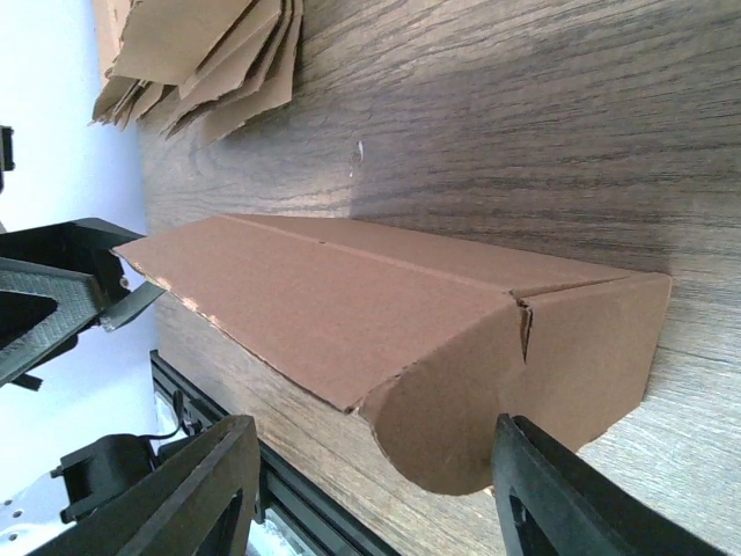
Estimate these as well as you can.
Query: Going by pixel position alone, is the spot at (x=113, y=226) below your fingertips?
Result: No.
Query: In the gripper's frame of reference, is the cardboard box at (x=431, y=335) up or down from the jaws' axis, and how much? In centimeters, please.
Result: Just 2.3cm up.
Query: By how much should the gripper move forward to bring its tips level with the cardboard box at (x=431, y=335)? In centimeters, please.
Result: 0.6cm more.
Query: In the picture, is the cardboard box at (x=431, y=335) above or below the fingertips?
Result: In the picture, the cardboard box at (x=431, y=335) is above the fingertips.
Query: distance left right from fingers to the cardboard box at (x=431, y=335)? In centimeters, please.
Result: 1.1cm right or so.
